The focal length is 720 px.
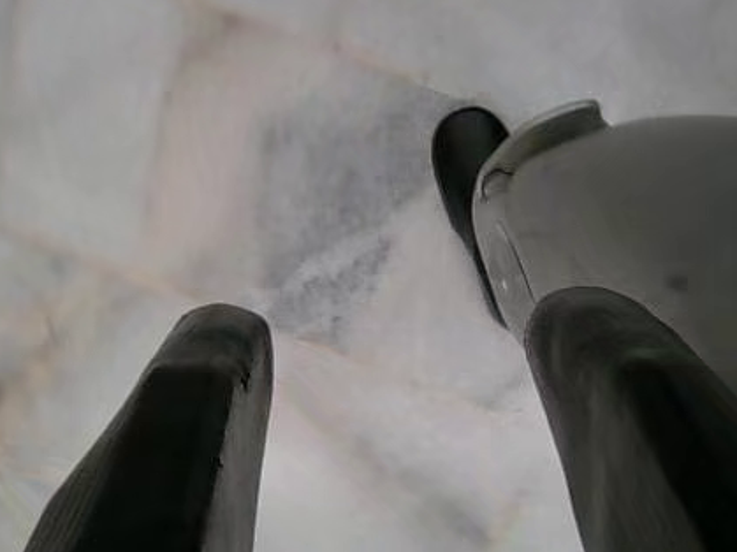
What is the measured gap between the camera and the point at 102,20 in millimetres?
606

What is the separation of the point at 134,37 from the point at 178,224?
0.532 feet

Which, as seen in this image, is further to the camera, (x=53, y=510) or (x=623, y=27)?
(x=623, y=27)

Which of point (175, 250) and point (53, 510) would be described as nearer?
point (53, 510)

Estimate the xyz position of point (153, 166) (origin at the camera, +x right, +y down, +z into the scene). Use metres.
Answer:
(-0.189, -0.097, 0.630)

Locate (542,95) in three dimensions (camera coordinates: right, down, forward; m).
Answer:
(0.144, -0.148, 0.595)

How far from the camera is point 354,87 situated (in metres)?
0.602

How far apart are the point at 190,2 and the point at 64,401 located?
0.390 meters

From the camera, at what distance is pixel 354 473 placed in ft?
2.198

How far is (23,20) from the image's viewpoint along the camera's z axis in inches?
24.11

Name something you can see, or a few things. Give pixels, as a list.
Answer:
- smooth silver-grey shell (702, 217)

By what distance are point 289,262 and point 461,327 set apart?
0.536 ft

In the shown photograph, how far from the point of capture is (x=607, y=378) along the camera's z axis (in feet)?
0.248

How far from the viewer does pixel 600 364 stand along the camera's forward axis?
3.07 inches

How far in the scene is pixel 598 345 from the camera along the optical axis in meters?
0.081

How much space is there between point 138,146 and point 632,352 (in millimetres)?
610

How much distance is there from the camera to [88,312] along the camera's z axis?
664 millimetres

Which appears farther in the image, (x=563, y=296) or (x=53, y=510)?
(x=563, y=296)
